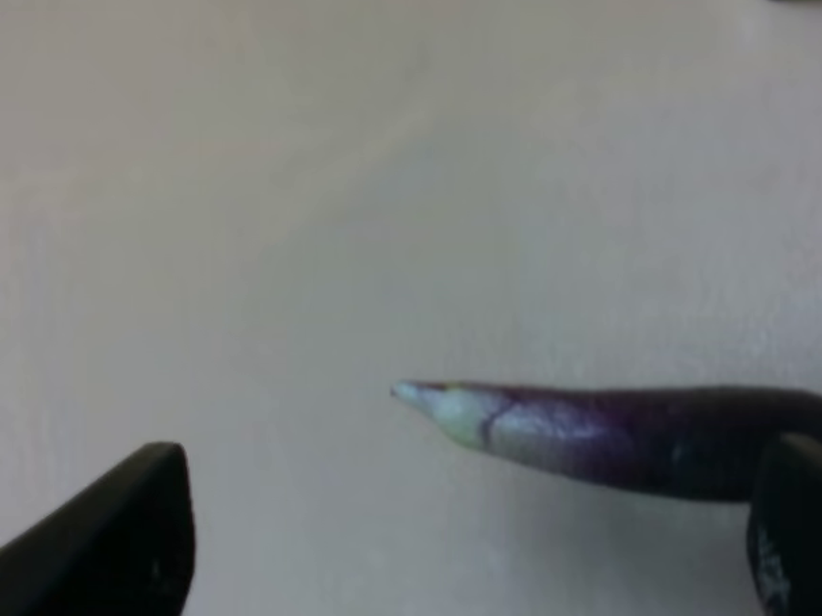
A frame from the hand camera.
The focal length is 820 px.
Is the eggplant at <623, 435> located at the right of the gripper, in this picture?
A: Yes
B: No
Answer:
A: Yes
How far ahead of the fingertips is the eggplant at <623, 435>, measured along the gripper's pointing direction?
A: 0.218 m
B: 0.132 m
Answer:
B: 0.132 m
